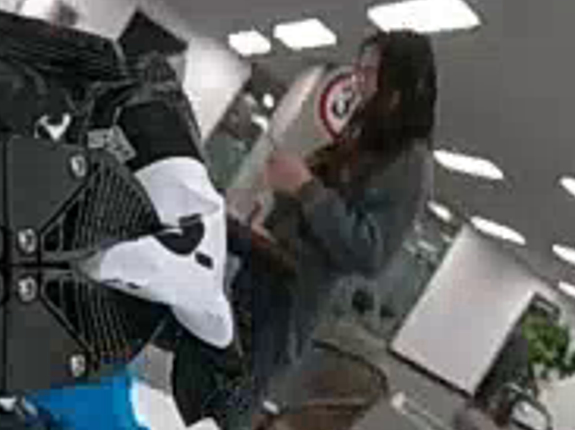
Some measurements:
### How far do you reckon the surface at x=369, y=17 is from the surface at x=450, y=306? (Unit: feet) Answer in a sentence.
From the surface at x=369, y=17 to the surface at x=450, y=306 it is 10.1 feet.

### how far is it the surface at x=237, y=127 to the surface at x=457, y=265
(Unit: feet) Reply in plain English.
Straight-line distance, the surface at x=237, y=127 to the surface at x=457, y=265: 8.5 feet.

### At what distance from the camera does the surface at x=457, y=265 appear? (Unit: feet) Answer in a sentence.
Measured from the camera, the surface at x=457, y=265 is 21.7 feet away.

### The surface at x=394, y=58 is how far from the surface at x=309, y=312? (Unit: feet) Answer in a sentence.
The distance from the surface at x=309, y=312 to the surface at x=394, y=58 is 2.1 feet.

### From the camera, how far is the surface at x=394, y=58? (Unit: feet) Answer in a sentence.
Along the camera's viewing axis, the surface at x=394, y=58 is 5.4 feet out.

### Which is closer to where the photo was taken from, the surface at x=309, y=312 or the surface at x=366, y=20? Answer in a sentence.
Of the surface at x=309, y=312 and the surface at x=366, y=20, the lower depth value goes to the surface at x=309, y=312.

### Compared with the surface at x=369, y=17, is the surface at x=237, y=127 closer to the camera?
no

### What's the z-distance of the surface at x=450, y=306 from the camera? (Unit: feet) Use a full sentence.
The distance from the camera to the surface at x=450, y=306 comes out to 21.5 feet.

